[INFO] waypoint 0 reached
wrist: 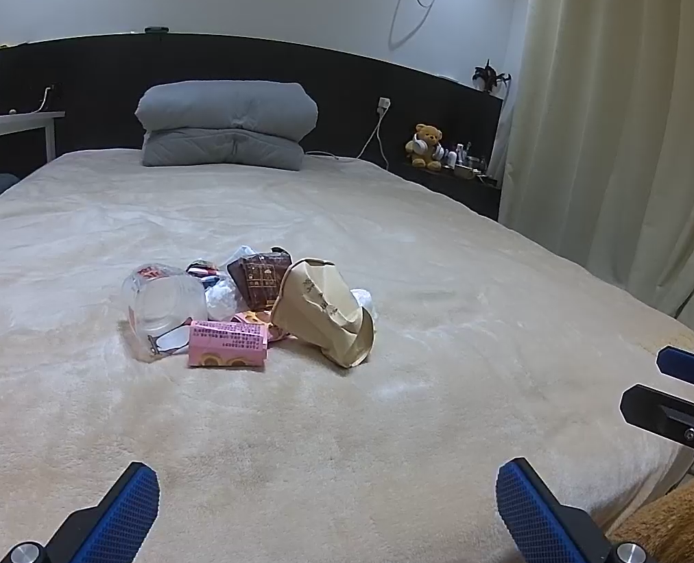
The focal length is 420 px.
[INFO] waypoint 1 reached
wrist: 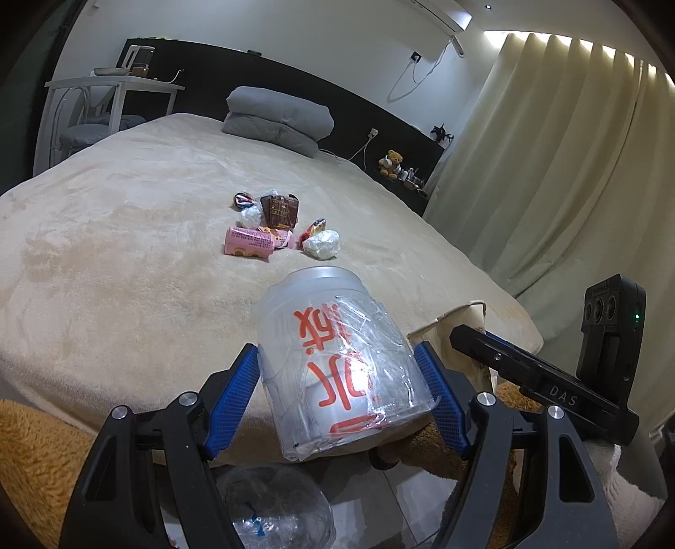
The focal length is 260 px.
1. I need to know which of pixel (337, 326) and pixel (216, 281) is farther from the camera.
Pixel (216, 281).
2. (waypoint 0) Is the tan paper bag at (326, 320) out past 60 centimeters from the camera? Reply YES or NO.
NO.
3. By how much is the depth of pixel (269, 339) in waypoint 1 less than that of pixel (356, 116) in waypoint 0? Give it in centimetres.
199.3 centimeters.
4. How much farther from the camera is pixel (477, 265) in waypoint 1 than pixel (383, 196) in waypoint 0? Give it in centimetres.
32.9 centimeters.
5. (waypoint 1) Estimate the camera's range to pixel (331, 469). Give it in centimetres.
Around 57.2 centimeters.
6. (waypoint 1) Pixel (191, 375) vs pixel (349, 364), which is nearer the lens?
Pixel (349, 364).
